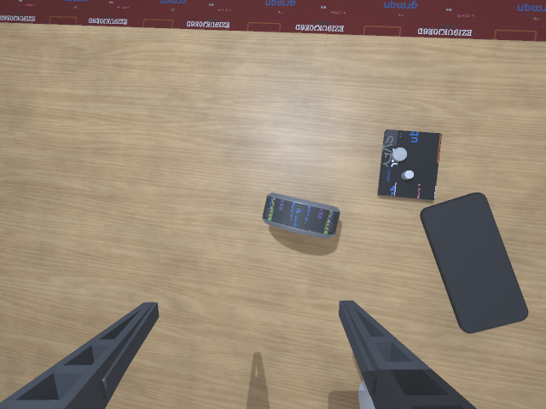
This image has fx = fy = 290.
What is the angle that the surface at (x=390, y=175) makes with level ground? About 0 degrees
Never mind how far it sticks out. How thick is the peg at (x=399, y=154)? About 1.6 cm
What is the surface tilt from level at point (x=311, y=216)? About 17 degrees
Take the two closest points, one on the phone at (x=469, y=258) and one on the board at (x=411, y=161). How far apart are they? About 0.6 cm
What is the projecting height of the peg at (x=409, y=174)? About 1.3 cm
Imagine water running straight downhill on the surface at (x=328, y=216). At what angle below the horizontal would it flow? About 44 degrees
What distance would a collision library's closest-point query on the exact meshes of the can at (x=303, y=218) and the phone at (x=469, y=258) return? About 10.3 cm
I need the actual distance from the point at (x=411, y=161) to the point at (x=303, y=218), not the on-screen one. About 15.9 cm
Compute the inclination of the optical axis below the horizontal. About 82 degrees
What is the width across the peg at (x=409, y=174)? About 1.0 cm
